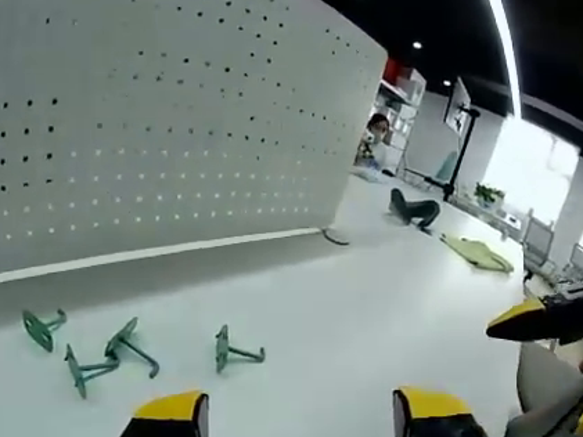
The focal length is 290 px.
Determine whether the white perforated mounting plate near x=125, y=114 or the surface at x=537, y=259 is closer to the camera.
The white perforated mounting plate near x=125, y=114.
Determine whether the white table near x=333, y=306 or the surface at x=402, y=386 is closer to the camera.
The surface at x=402, y=386.
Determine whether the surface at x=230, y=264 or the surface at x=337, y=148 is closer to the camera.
The surface at x=230, y=264.
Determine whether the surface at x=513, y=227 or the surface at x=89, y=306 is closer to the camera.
The surface at x=89, y=306.
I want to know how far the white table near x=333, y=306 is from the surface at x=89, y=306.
10.6 inches.
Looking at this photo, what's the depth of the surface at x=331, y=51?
14.8 inches.
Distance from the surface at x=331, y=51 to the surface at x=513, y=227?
132.0 inches.
